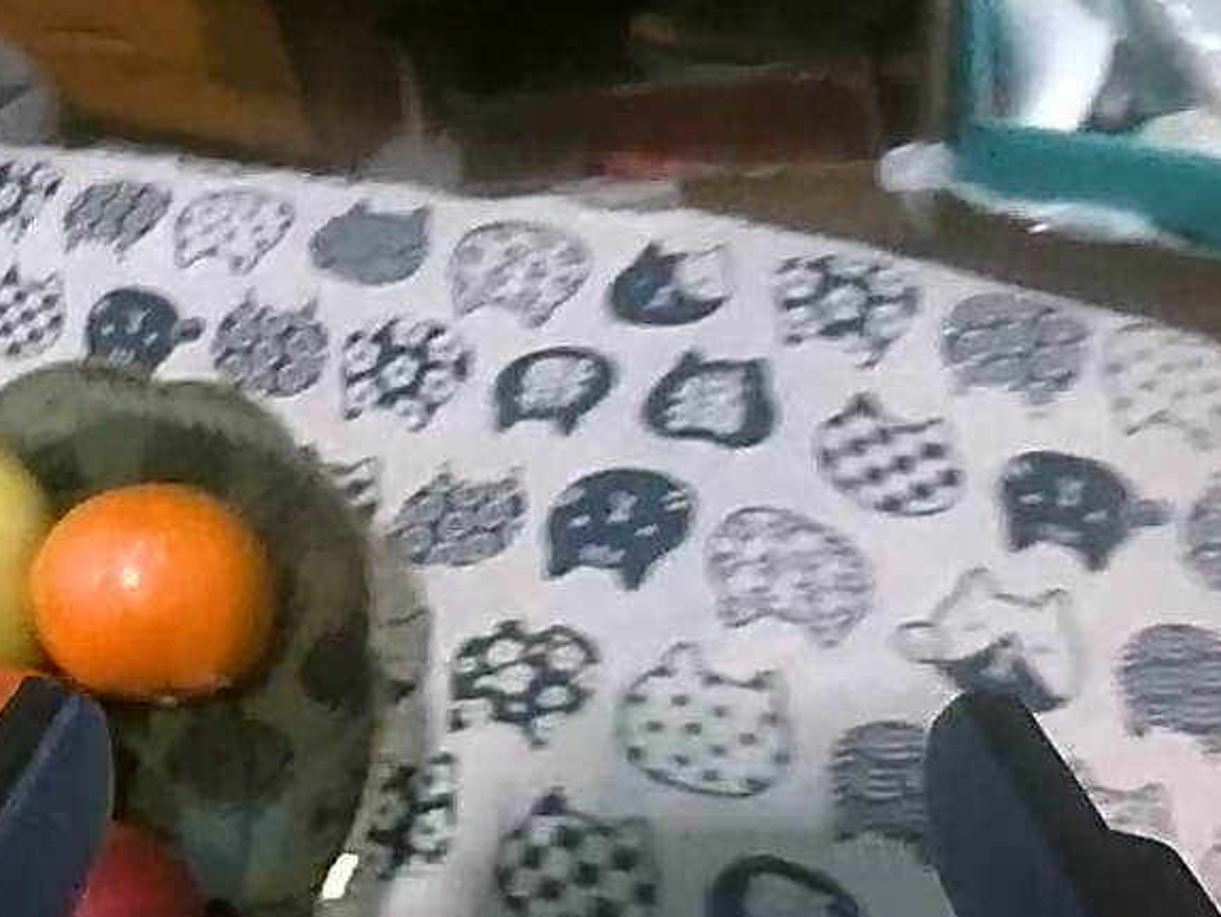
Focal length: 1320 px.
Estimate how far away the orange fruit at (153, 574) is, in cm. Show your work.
Actual span ≈ 5.5 cm
Opposite edges: (153, 484), (153, 698)
Span in pixels = 698 − 484 = 214 px
Distance = focal length × actual span / span in pixels = 1320 × 5.5 / 214 = 33.9 cm
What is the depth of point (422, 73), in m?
0.933
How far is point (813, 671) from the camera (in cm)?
30.9
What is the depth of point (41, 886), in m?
0.093
